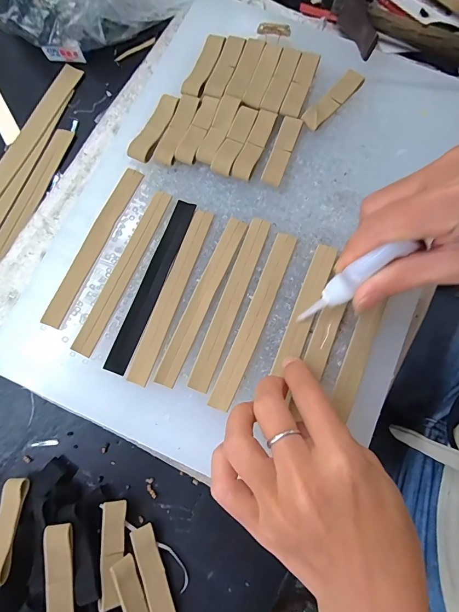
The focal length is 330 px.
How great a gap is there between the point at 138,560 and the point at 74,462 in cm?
8.4

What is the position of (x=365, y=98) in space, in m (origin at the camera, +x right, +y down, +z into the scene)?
(0.109, -0.167, 0.267)

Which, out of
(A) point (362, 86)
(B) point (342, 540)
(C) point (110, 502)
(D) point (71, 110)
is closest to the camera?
(B) point (342, 540)

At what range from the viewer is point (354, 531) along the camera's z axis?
0.15 metres

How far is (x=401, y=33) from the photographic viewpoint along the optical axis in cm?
29.8

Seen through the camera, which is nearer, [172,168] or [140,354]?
[140,354]

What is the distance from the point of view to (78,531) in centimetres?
22.6

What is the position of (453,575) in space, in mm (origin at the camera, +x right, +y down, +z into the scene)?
(202, 243, 300)

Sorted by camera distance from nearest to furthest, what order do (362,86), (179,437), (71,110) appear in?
(179,437) < (362,86) < (71,110)

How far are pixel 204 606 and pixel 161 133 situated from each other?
0.35 metres

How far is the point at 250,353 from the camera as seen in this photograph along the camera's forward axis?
0.23 metres

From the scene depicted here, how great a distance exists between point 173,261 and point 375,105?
205 mm

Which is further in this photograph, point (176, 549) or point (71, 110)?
point (71, 110)

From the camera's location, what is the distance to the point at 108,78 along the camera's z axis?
0.33m

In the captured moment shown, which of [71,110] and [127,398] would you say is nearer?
[127,398]

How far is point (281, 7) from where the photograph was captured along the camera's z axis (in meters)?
0.31

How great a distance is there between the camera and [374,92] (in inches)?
10.56

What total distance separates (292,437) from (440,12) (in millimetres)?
447

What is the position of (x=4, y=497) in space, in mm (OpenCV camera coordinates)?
(-158, 135, 233)

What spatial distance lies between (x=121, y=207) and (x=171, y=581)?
27.3 centimetres

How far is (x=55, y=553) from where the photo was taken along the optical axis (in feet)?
0.71

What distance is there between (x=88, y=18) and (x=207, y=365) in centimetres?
31.8

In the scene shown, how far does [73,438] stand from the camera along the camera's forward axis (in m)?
0.26
